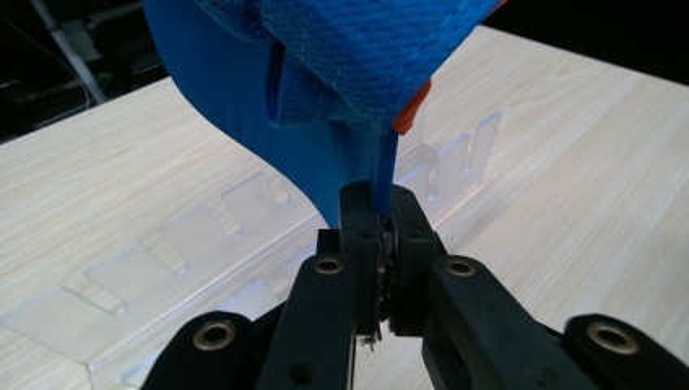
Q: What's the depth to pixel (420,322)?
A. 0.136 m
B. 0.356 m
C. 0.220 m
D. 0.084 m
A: D.
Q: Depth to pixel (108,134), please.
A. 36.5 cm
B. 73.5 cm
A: A.
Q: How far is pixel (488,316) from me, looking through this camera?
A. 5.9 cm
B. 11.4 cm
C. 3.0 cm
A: A.
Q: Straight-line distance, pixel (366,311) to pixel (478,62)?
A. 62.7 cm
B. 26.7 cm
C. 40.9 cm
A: C.
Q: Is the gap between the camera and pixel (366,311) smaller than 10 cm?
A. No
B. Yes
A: B.
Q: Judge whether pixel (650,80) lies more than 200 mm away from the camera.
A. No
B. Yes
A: B.
